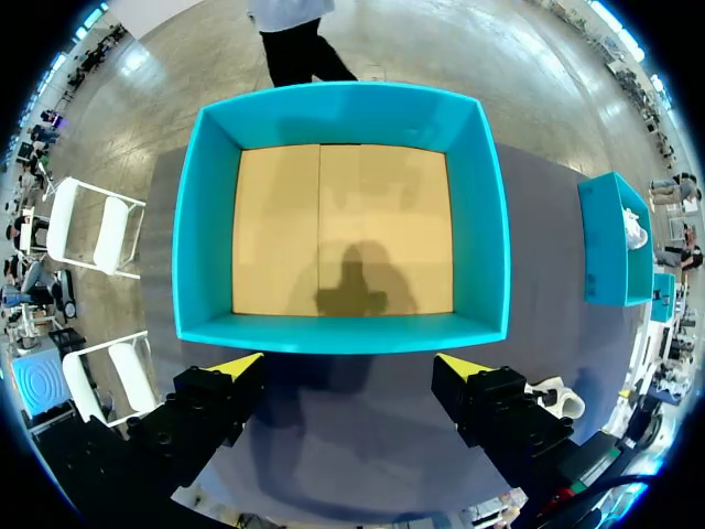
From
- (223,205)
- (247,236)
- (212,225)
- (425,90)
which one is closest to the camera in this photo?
(425,90)

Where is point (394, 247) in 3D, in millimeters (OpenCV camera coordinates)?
(66, -34, 343)

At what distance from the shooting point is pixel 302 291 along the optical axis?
342 millimetres

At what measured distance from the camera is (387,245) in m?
0.343

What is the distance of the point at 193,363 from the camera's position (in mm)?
347

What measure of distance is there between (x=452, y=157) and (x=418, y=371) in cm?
35.4

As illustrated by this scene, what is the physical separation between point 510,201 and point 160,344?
756mm

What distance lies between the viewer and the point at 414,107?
0.243 m

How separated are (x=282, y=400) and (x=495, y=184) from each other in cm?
44.7

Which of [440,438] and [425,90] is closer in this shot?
[425,90]

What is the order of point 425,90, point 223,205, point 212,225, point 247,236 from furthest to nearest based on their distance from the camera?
point 247,236, point 223,205, point 212,225, point 425,90

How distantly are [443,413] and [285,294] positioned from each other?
1.158 ft

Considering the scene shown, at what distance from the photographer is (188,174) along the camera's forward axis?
0.703 ft

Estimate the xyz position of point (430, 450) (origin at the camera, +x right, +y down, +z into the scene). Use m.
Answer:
(0.160, 0.364, 0.346)

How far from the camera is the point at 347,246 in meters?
0.343

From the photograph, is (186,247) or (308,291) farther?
(308,291)

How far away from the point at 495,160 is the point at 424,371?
1.078 ft

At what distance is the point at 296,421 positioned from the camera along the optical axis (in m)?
0.346

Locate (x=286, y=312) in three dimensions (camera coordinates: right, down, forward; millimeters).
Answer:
(-97, 65, 342)

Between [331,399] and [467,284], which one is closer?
[467,284]

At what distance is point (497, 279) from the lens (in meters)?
0.224

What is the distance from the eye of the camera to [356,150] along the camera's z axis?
1.124 feet

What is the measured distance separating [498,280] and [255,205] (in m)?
0.358
